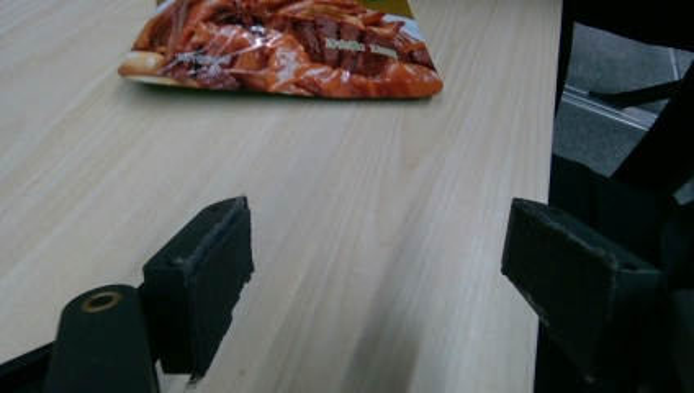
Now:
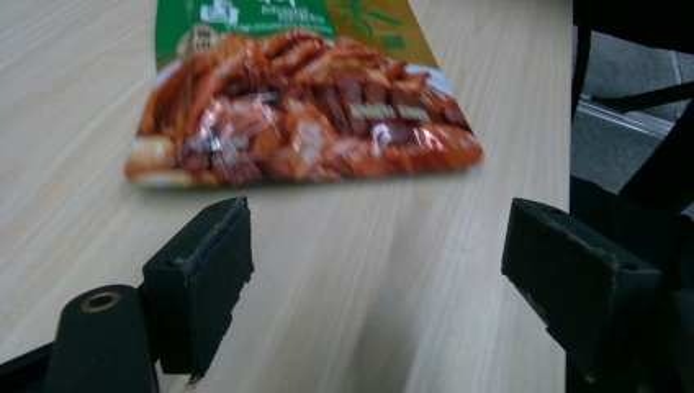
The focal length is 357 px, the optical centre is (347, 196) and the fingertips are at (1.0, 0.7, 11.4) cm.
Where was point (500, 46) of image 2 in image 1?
[489, 24]
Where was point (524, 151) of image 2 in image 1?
[509, 119]
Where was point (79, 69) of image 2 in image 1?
[79, 34]
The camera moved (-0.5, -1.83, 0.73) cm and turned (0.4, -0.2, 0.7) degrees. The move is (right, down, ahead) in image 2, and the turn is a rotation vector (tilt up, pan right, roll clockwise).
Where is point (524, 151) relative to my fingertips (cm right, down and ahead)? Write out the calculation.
Match in image 1: (509, 119)
Lens distortion: small
Corrected for the turn = (509, 119) rotated by (-0.4, 0.2, -0.7) degrees = (509, 120)
Parallax in y = 120 - 151 = -31 px
Pixels from centre = 120 - 196 = -76 px
Depth = (focal length * move down - pixels from centre * move ahead) / parallax = (357 * (-1.83) - (-76) * 0.73) / (-31) = (-653.31 - (-55.48)) / (-31) = -597.83 / (-31) = 19.3 cm
Right of the camera = (x - centre x) * depth / focal length = (524 - 347) * 19.3 / 357 = 9.6 cm
Down from the camera = (y - centre y) * depth / focal length = (151 - 196) * 19.3 / 357 = -2.4 cm
Offset = (right, down, depth) - fingertips = (9.6, -2.4, 19.3) - (1.0, 0.7, 11.4) = (8.6, -3.1, 7.9) cm
Between the fingers? no
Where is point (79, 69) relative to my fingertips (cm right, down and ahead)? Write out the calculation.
Match in image 1: (79, 34)
Lens distortion: small
Corrected for the turn = (79, 34) rotated by (-0.4, 0.2, -0.7) degrees = (80, 41)
Parallax in y = 41 - 69 = -28 px
Pixels from centre = 41 - 196 = -155 px
Depth = (focal length * move down - pixels from centre * move ahead) / parallax = (357 * (-1.83) - (-155) * 0.73) / (-28) = (-653.31 - (-113.15)) / (-28) = -540.16 / (-28) = 19.3 cm
Right of the camera ≈ -14.7 cm
Down from the camera ≈ -7.0 cm
Offset = (right, down, depth) - fingertips = (-14.7, -7.0, 19.3) - (1.0, 0.7, 11.4) = (-15.7, -7.7, 7.9) cm
Between the fingers? no
